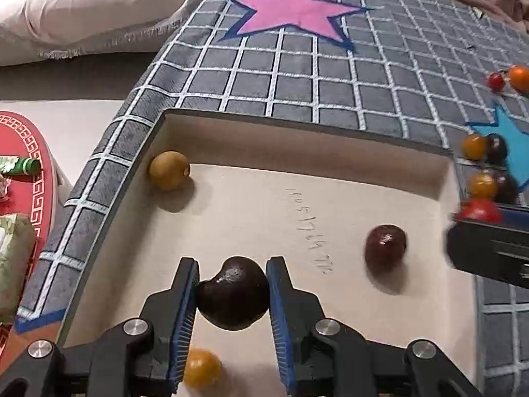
<question>Which one is more distant from the lens: the brownish-yellow fruit seen at (169, 170) or the pink star seen at (294, 10)?</question>
<answer>pink star</answer>
<question>Estimate depth: the shallow cream tray seen at (312, 131). Report lengths in inches. Leave out the unit.</question>
<answer>8.1</answer>
<question>In this picture, how far from the camera is the dark red fruit seen at (385, 244) in inches? Leave out the unit.</question>
<answer>6.3</answer>
<question>I'm wondering whether the brownish-yellow fruit seen at (169, 170) is less wide than 1.5 inches. (yes/no)</question>
<answer>yes</answer>
<question>Compare the depth of the dark plum-coloured fruit seen at (232, 292) and the yellow cherry tomato seen at (202, 368); which is closer to the camera?</question>
<answer>dark plum-coloured fruit</answer>
